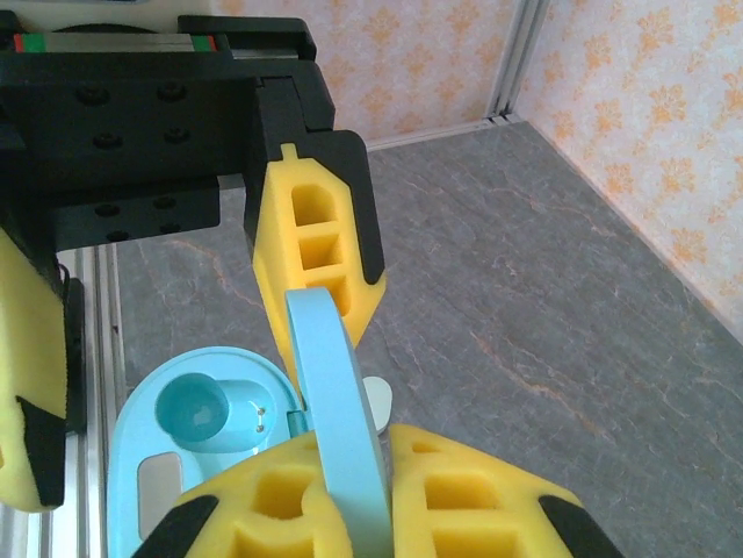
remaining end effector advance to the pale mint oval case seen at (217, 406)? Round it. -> 1 cm
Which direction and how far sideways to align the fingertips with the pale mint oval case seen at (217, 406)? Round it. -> left by 4 cm
